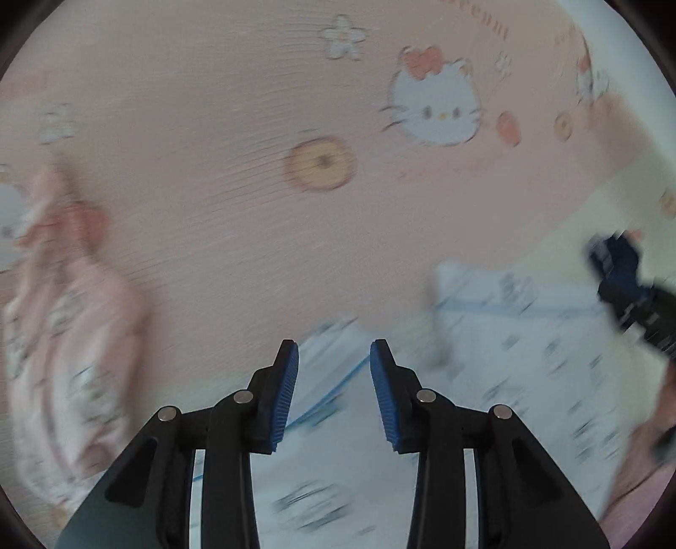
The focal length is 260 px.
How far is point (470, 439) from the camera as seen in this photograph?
0.205 ft
